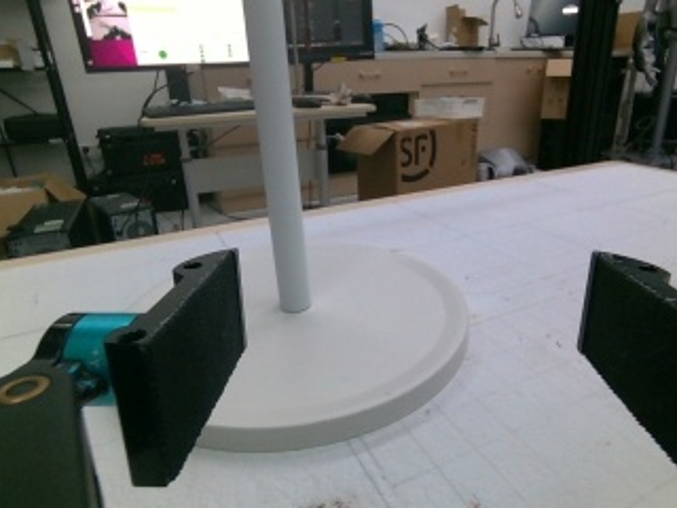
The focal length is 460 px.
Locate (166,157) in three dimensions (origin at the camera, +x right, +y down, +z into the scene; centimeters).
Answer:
(-98.4, -55.1, 269.4)

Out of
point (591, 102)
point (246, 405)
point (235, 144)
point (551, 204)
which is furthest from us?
point (235, 144)

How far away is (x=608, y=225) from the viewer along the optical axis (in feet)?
1.390

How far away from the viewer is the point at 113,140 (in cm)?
260.7

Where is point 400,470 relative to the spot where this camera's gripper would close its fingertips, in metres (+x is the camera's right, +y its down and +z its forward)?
(0.008, 0.079, 0.069)

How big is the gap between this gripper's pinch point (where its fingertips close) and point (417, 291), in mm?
191

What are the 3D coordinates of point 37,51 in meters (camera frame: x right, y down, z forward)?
(-1.628, -1.094, 2.579)

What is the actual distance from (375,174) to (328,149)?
62.5 cm

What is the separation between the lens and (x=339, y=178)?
286.6 centimetres

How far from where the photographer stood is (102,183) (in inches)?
104.39

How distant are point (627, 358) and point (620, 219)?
0.422 metres

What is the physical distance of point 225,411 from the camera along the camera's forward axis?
205 mm

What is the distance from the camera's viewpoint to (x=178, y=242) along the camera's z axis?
1.442 ft

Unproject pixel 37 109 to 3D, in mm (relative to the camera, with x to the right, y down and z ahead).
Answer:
(-1731, -835, 2743)

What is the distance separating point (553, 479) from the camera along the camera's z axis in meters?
0.172

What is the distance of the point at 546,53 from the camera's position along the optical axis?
121.98 inches

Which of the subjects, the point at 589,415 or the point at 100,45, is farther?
the point at 100,45

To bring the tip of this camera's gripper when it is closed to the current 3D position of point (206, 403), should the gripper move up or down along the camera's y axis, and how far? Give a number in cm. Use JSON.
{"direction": "down", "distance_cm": 2.0}

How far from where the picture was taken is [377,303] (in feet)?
0.945

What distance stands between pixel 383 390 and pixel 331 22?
1948 millimetres

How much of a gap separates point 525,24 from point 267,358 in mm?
3940

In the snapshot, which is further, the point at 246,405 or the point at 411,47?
the point at 411,47

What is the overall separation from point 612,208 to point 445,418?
15.00 inches

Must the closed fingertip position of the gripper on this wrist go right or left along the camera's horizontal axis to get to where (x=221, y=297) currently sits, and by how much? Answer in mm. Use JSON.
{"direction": "left", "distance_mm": 40}

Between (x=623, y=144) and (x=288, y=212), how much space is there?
4026 millimetres

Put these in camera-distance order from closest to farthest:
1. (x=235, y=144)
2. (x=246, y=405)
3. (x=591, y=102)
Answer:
(x=246, y=405), (x=591, y=102), (x=235, y=144)

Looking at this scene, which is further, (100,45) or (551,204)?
(100,45)
